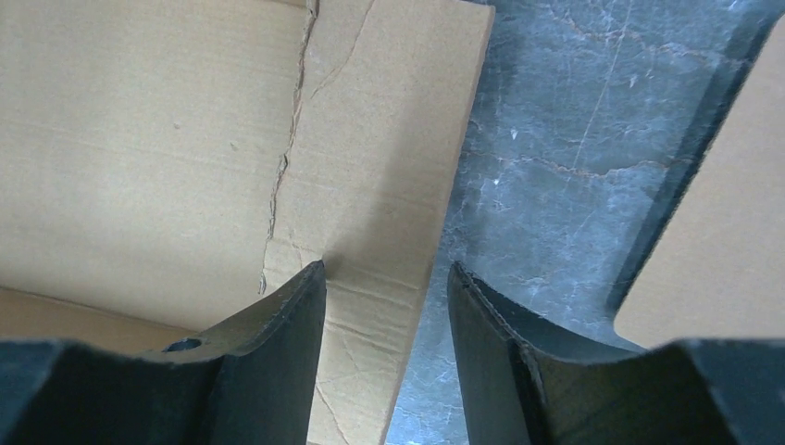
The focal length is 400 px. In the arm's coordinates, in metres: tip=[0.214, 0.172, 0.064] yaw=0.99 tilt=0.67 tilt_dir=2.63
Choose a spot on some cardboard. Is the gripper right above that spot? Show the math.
Cardboard: pixel (707, 289)
Where the gripper would land: (386, 268)
Gap right in the image: about 0.157 m
Gap up in the image: about -0.026 m
Image right, in the arm's axes = (cos(yaw), sin(yaw)) = (cos(0.99), sin(0.99)) = (0.549, 0.836)
Image up, in the arm's axes = (-sin(yaw), cos(yaw)) = (-0.836, 0.549)
Move = gap right * image right + gap up * image up = 0.157 * (0.549, 0.836) + (-0.026) * (-0.836, 0.549) = (0.108, 0.117) m
Target = tip + move = (0.214, 0.172) + (0.108, 0.117) = (0.322, 0.289) m
Length of the move = sqrt(0.108^2 + 0.117^2) = 0.159 m
Lined up (within 0.02 m)? 0.159 >= 0.02, so no
